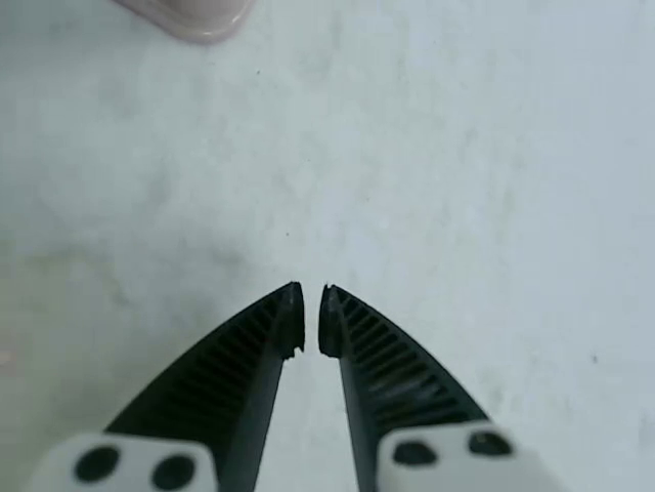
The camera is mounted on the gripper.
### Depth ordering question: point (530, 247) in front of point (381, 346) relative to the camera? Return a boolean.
False

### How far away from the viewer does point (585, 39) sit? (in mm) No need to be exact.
281

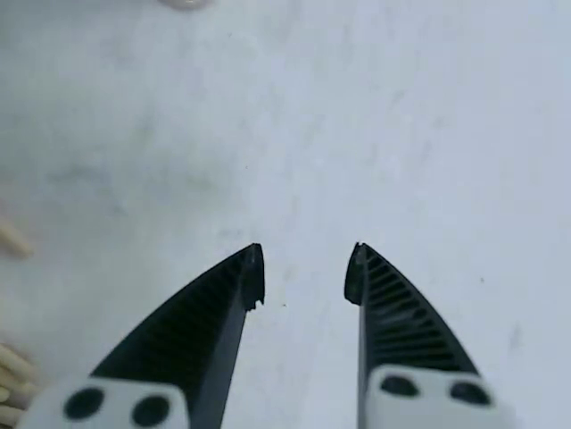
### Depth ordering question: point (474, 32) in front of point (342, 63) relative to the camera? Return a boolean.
False

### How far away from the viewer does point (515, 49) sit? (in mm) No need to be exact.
302

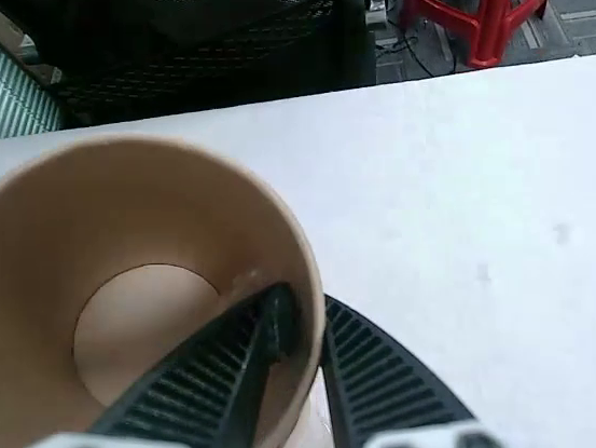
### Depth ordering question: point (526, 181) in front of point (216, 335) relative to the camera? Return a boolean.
False

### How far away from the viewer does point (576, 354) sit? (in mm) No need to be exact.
293

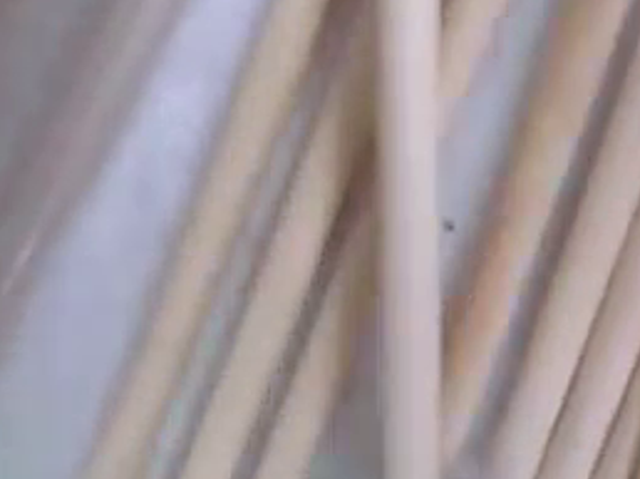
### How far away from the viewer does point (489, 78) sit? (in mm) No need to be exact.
120

